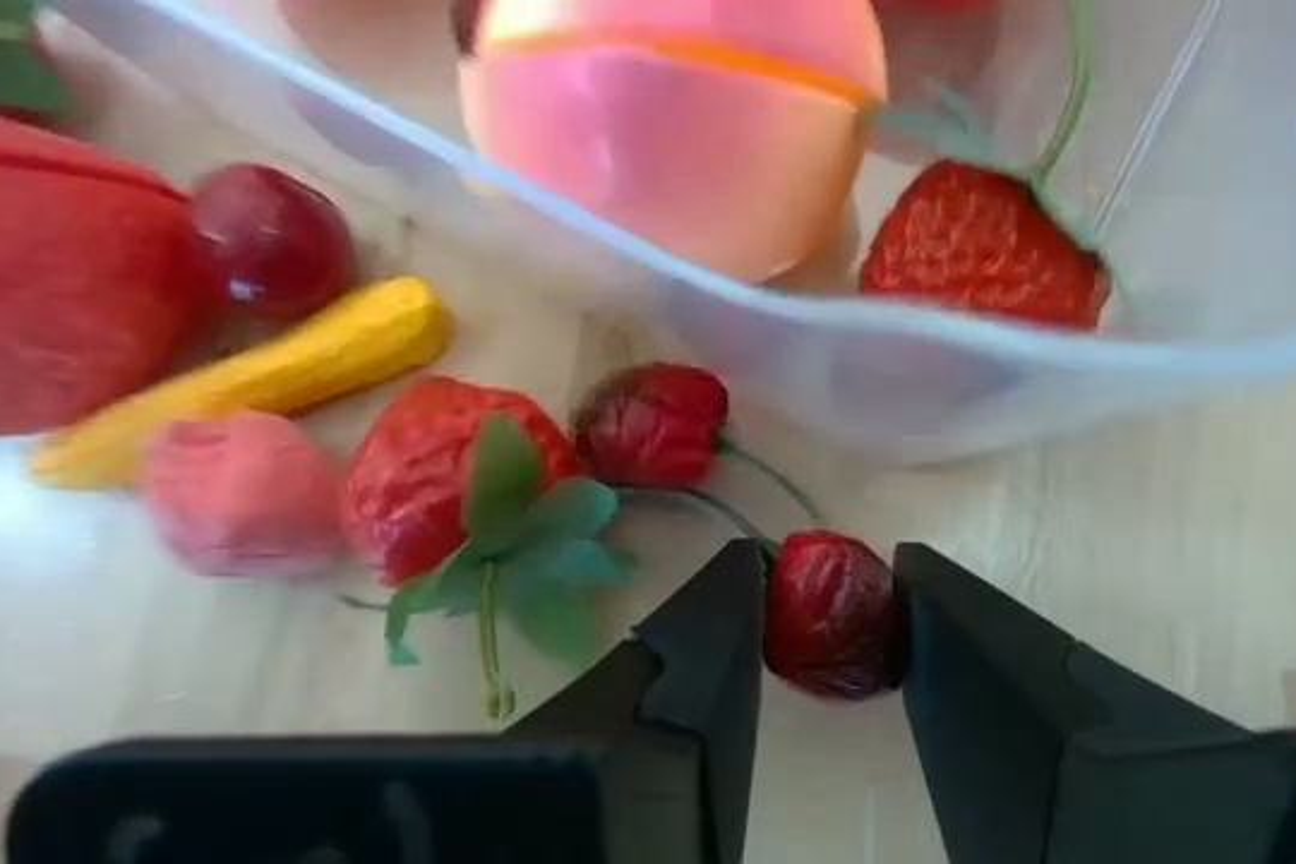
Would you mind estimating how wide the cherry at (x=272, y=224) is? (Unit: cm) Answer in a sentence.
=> I'd say 1.9 centimeters.
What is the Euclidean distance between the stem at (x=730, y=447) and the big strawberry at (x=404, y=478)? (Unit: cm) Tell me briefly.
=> About 4.7 centimeters apart.
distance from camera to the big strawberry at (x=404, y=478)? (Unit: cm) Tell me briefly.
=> Depth: 10.1 centimeters.
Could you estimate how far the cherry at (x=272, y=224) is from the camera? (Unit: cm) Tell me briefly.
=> 11.5 centimeters or so.
